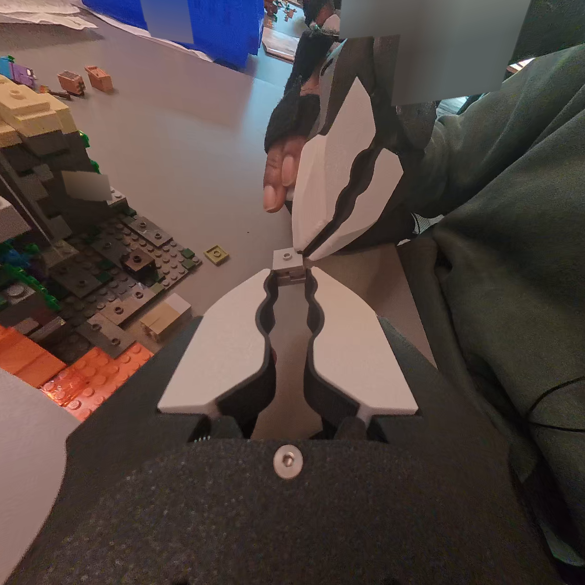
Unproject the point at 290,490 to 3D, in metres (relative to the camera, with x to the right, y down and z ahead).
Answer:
(0.000, 0.036, 0.045)

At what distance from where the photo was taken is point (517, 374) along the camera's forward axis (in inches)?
7.02

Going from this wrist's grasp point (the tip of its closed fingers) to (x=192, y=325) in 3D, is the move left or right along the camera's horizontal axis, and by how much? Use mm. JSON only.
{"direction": "left", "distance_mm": 35}

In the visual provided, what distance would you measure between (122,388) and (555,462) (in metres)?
0.248

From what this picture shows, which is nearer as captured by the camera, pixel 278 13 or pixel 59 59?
pixel 59 59

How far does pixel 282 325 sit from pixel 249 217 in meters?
0.127

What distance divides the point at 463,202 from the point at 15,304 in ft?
1.408

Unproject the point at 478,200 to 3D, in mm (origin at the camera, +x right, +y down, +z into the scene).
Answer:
(197, -97, 259)

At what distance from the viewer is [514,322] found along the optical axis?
193 millimetres

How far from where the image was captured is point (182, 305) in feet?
0.574

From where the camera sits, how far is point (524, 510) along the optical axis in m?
0.169

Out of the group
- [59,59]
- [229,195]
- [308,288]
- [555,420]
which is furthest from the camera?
[59,59]

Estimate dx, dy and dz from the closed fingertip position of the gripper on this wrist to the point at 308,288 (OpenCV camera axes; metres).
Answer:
(0.009, 0.008, -0.025)

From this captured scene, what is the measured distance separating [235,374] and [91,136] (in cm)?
32.1

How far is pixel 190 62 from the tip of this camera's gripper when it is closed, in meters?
0.484

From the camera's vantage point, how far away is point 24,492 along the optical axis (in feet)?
0.392

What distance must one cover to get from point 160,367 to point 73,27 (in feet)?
1.712

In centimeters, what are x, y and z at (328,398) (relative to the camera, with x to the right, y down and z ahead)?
(1.0, 2.9, 6.8)

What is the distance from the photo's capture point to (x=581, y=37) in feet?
0.343

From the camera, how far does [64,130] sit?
14.5 cm

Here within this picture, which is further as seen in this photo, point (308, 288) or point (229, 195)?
point (229, 195)

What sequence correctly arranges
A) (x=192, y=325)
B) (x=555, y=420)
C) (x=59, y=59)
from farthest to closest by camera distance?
(x=59, y=59) → (x=555, y=420) → (x=192, y=325)

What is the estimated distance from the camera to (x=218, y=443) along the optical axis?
5.1cm

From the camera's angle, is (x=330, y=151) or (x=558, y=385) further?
(x=558, y=385)

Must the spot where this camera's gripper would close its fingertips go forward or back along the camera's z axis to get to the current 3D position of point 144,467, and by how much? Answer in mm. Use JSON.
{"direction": "back", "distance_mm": 96}

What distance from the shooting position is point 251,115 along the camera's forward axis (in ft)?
1.236

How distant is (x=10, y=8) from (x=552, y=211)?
641 millimetres
